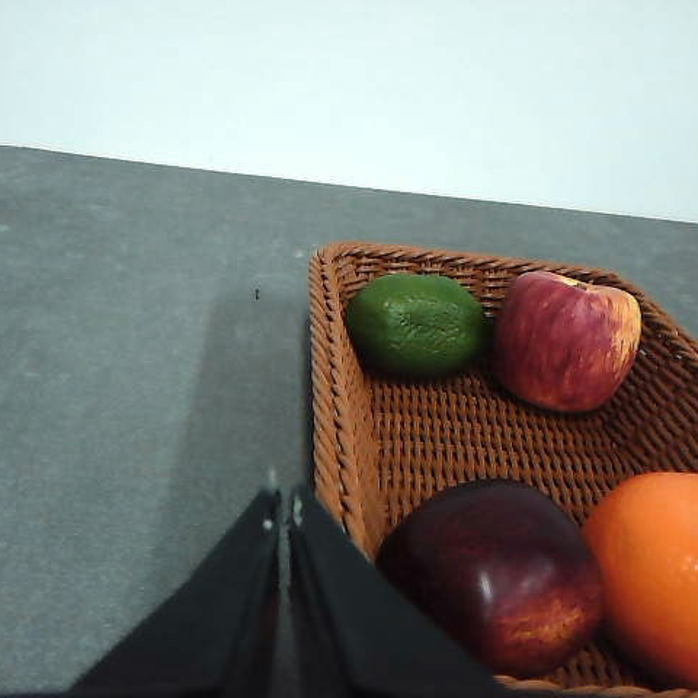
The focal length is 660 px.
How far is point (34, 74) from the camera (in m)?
0.67
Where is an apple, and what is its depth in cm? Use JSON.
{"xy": [490, 559], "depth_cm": 19.6}
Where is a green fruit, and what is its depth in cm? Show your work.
Pixel: (415, 326)
Edges: (415, 275), (415, 377)
Size in pixels = 377 - 275 = 102 px
Actual size ≈ 5.6 cm
Depth = focal length * actual size / size in pixels = 660 * 5.6 / 102 = 36.2 cm
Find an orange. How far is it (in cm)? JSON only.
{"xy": [660, 534], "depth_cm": 21.7}
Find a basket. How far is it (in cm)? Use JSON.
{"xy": [383, 457], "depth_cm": 31.6}
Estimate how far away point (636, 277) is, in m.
0.58
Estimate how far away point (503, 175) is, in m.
0.72
